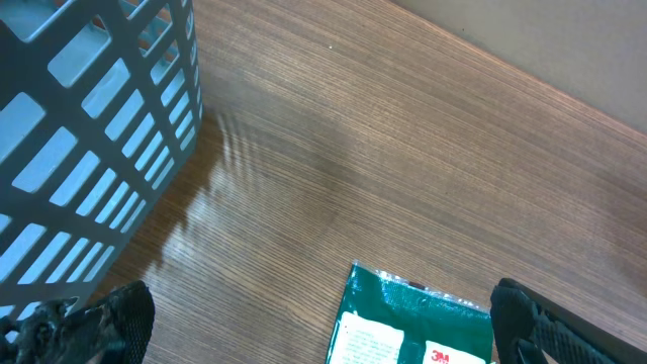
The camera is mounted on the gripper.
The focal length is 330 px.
Give me the side offset to the basket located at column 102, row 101, measured from the fingertips. Give it in inches. Number only. Count left as positive. Answer: 3.9
Measured only along the gripper's pointing direction, how far away from the fingertips is the basket in inches? Number only. Answer: 3.0
